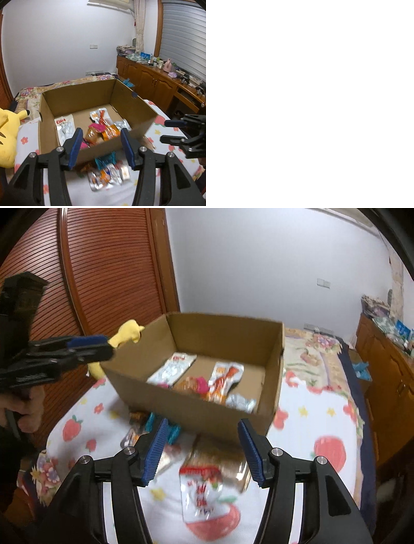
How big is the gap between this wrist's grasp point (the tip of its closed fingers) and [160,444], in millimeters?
44

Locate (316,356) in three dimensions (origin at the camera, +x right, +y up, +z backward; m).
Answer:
(0.765, 0.157, -0.867)

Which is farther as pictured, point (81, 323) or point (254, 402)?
point (81, 323)

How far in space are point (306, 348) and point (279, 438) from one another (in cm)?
97.4

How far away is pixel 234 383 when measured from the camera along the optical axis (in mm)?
352

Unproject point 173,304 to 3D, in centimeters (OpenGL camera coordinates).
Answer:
(-42.9, 110.3, -212.6)

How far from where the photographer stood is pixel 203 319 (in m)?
0.375

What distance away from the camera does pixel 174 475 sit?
0.220m

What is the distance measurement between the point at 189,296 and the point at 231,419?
2.353 meters

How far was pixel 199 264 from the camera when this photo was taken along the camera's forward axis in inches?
67.80

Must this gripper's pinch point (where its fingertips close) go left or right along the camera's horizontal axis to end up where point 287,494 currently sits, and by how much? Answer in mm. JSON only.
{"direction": "right", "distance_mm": 35}

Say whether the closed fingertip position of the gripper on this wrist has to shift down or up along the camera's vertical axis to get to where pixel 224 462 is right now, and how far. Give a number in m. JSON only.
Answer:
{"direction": "down", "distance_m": 0.085}

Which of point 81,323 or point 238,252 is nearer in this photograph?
point 81,323

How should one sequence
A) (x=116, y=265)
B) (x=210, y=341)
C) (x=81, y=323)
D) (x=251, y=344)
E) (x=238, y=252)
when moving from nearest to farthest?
(x=251, y=344) → (x=210, y=341) → (x=81, y=323) → (x=116, y=265) → (x=238, y=252)

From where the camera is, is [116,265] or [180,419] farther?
[116,265]

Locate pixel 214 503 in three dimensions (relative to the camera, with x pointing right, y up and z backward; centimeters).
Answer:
(1.5, -17.3, -17.2)

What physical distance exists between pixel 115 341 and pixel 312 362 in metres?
1.126

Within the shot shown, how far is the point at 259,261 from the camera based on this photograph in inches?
54.91

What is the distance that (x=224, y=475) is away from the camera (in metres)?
0.196

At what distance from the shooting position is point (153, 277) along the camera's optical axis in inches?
40.20

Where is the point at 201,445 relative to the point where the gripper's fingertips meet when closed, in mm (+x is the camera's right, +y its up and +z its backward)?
(-2, -67, -106)

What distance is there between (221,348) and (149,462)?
0.363m

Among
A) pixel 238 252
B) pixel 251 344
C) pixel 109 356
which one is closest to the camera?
pixel 109 356

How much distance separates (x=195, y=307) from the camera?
223.7 cm

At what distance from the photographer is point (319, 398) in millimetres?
284

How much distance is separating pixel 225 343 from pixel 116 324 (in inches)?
32.71

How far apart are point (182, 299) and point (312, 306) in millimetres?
1855
